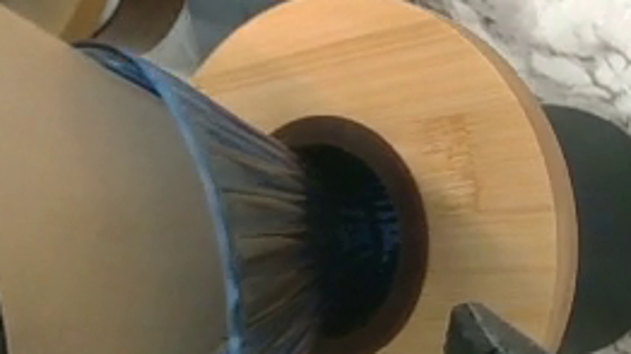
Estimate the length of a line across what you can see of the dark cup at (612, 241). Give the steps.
Real size ≈ 7.3 cm
Edge pixels: (606, 121), (617, 337)
Size in the image = √((617 − 606)² + (337 − 121)²) = 216 px
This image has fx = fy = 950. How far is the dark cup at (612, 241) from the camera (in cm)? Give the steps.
Depth = focal length × real size ÷ size in the image = 950 × 7.3 ÷ 216 = 32.1 cm
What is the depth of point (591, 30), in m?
0.334
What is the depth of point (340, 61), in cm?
22.8
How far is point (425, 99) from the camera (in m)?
0.213
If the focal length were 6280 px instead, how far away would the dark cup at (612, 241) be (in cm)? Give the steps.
Depth = focal length × real size ÷ size in the image = 6280 × 7.3 ÷ 216 = 212.2 cm
